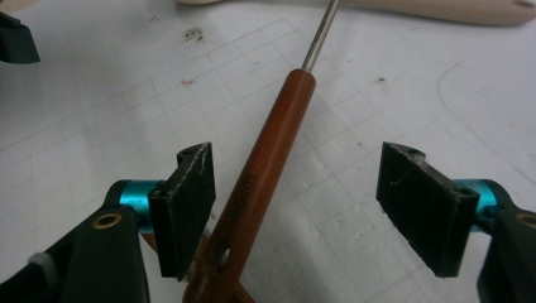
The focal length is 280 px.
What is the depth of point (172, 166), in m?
0.171
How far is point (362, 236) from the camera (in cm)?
13.5
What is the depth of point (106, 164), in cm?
17.9
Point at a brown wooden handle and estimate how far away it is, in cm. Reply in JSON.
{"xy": [215, 279], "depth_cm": 10.7}
